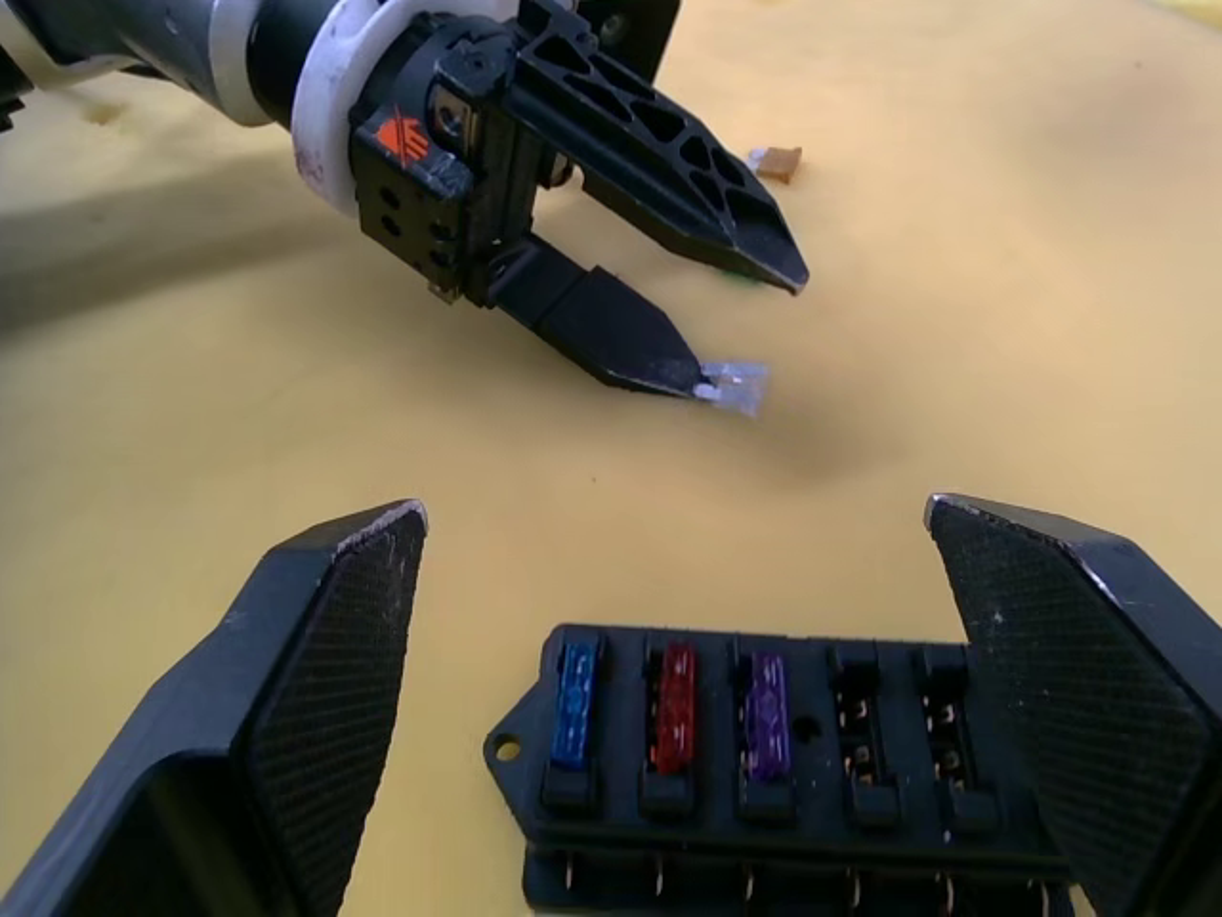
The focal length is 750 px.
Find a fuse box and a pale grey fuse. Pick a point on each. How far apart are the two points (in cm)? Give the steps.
Fuse box: at (764, 757), depth: about 11.8 cm
Pale grey fuse: at (736, 390), depth: about 20.5 cm
Difference across the image: about 6.6 cm
Depth difference = 20.5 - 11.8 = 8.7 cm
Total distance = sqrt(difference across the image^2 + depth difference^2) = sqrt(6.6^2 + 8.7^2) = 10.9 cm
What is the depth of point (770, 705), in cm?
12.3
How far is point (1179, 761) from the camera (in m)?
0.059
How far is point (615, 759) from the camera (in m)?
0.125
